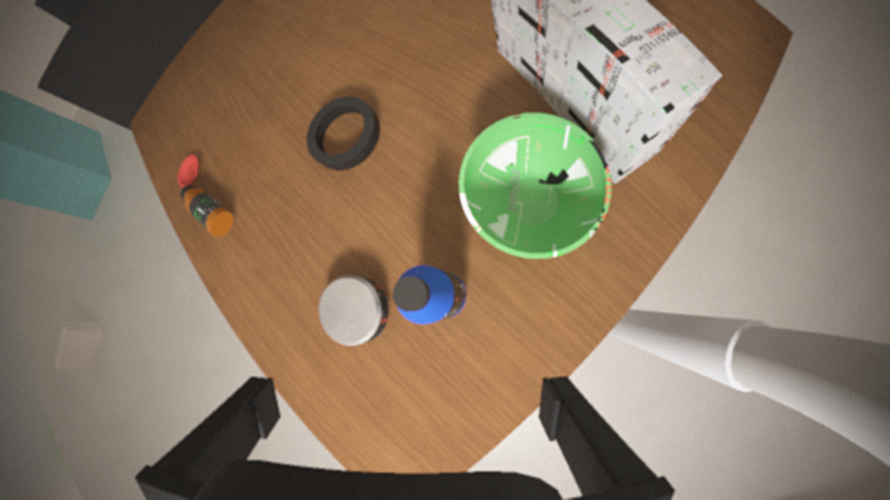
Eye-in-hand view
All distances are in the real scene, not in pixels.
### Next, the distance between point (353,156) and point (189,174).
14.6 in.

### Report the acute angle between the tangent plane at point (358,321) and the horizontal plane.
0°.

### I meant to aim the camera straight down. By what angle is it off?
14°.

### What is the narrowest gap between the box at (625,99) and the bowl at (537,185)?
0.8 in.

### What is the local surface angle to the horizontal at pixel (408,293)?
0°.

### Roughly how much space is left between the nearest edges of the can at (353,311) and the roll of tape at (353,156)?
5.8 in.

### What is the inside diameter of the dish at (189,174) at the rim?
2.1 in.

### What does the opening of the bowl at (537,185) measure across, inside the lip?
5.6 in.

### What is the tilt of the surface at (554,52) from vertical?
0°.

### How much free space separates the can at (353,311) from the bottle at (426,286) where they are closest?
1.6 in.

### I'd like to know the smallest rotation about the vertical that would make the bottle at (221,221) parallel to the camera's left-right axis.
31°.

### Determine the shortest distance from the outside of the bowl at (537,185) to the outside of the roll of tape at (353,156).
6.1 in.

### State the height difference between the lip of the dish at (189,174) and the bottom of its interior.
0.4 in.

